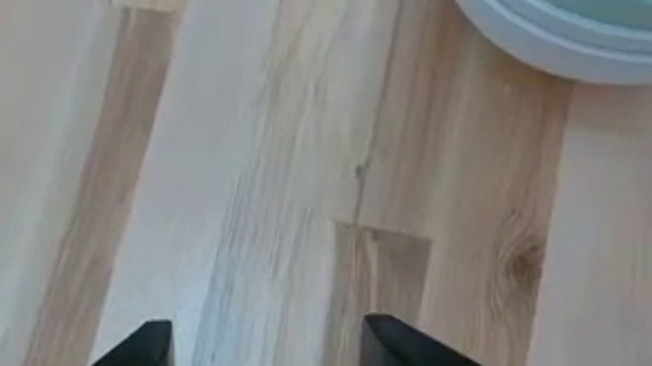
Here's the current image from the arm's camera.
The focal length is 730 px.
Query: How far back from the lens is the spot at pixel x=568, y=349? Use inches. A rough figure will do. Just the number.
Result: 12
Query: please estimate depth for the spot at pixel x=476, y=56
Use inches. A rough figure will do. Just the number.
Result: 13
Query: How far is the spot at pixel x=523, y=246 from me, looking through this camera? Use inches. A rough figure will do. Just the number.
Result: 12
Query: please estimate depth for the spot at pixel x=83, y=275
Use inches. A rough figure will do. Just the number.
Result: 12
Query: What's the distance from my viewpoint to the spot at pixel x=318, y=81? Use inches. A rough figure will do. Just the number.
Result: 13
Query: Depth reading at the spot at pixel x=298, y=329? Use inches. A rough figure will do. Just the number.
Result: 12
